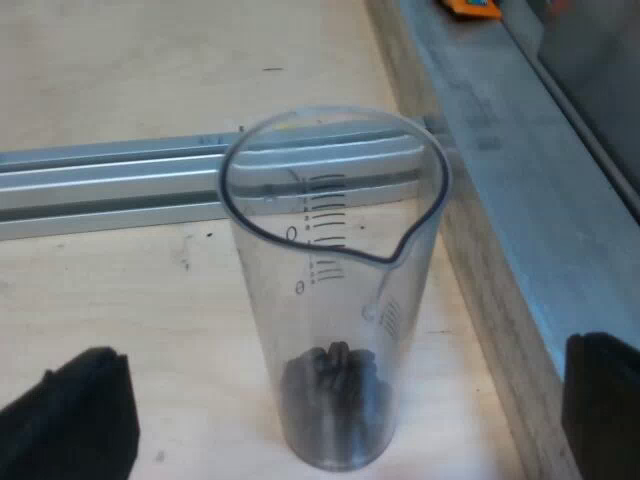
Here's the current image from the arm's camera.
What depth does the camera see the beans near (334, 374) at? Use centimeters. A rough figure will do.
16
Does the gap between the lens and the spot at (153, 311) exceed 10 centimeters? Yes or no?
yes
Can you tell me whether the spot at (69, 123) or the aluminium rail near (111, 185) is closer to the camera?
aluminium rail near (111, 185)
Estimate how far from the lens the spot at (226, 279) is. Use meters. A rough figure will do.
0.26
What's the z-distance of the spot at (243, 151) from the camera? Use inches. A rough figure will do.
6
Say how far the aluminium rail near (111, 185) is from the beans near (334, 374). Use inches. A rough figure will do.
6
